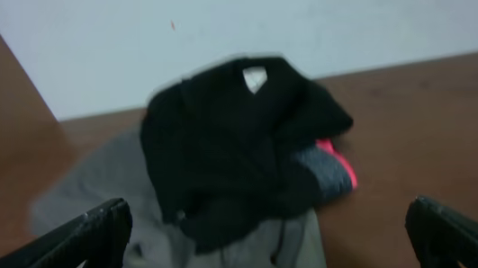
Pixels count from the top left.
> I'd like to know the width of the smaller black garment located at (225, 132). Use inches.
It measures about 8.9 inches.
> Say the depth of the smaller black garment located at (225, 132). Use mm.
About 289 millimetres.
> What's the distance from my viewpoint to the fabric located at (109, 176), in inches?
It's 12.8 inches away.
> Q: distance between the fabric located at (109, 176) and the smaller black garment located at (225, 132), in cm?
Somewhere around 15.1 centimetres.
